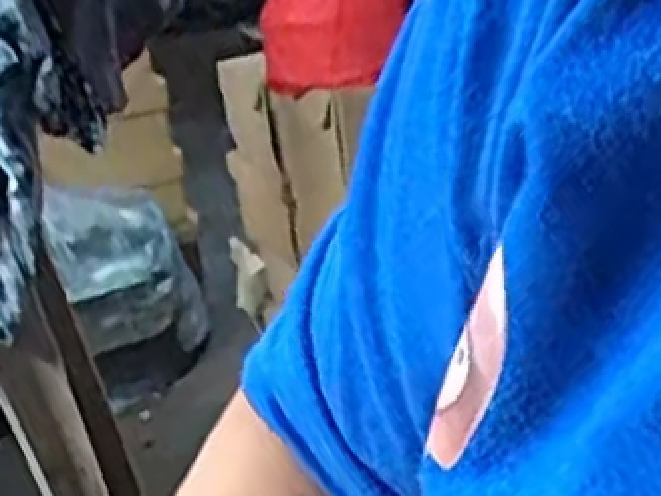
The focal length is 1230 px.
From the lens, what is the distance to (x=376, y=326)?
0.30 meters

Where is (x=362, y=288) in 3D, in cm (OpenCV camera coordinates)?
(0.8, 1.0, 30.4)

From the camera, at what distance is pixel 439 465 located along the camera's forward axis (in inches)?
8.45

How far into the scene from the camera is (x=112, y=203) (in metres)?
1.75

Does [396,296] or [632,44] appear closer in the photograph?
[632,44]

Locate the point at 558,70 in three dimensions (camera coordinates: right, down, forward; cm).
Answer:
(3.7, -2.8, 20.0)

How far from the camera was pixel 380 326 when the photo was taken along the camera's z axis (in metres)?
0.30

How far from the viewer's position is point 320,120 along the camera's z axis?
1.12 meters

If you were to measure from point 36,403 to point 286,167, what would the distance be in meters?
0.34

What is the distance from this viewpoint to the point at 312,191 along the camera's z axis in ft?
3.99

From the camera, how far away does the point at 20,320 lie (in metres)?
1.05

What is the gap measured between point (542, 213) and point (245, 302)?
1.42 m

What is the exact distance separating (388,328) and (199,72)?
2015 mm

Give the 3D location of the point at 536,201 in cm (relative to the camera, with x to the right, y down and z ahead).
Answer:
(3.3, -0.7, 19.8)

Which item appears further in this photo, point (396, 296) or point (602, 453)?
point (396, 296)

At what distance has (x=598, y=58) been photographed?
7.76 inches

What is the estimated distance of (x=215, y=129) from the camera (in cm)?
226.5

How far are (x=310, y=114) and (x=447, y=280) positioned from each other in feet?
2.91

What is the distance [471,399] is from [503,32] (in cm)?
6.8

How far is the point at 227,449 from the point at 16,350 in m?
0.73
